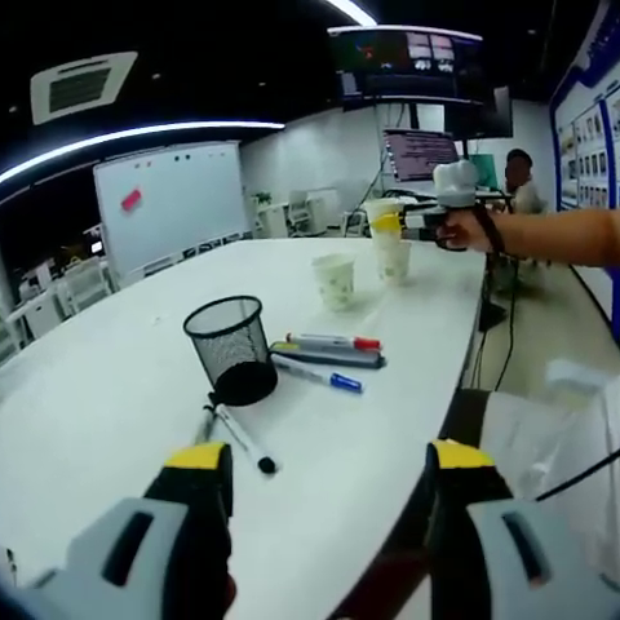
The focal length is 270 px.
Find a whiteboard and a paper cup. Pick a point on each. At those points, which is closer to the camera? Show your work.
Whiteboard: pixel (185, 203), depth ≈ 124.0 cm
Paper cup: pixel (335, 268), depth ≈ 41.6 cm
Comparison: 41.6 < 124.0
Answer: paper cup
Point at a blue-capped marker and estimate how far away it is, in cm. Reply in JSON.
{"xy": [291, 367], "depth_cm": 32.6}
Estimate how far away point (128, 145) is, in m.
3.149
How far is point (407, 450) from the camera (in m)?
0.206
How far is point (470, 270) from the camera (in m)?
0.563
